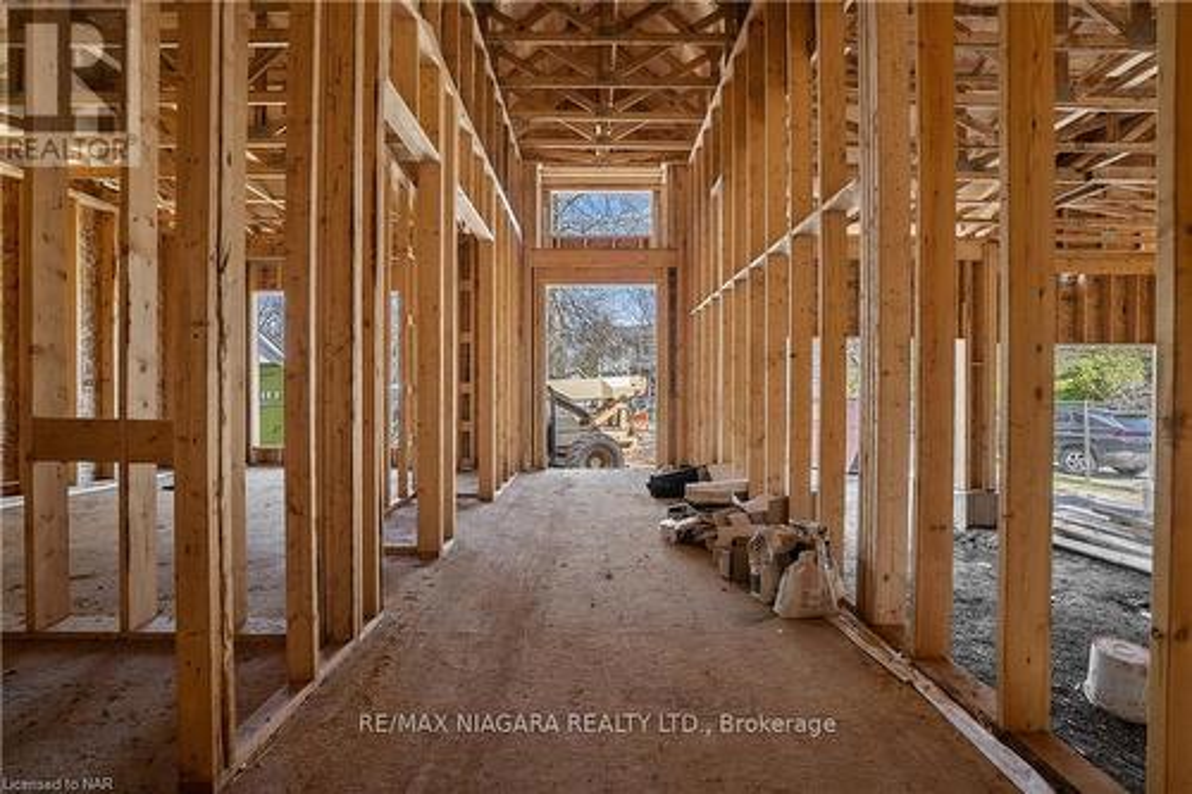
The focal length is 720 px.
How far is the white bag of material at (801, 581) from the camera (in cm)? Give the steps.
Opposite edges: (806, 550), (806, 619)
Physical span ~ 28.6 cm
Apparent span = 619 - 550 = 69 px
Depth = focal length * physical span / apparent span = 720 * 28.6 / 69 = 298.4 cm
